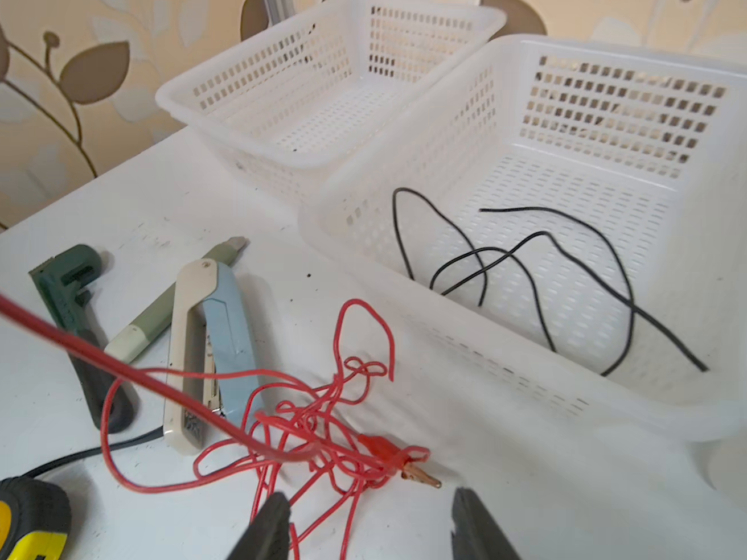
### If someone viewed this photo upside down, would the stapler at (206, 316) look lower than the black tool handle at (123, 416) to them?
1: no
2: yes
2: yes

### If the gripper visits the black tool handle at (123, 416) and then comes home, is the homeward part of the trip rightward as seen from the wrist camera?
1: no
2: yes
2: yes

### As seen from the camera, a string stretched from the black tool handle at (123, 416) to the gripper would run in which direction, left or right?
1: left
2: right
2: right

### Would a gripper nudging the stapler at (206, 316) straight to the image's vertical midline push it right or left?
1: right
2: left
1: right

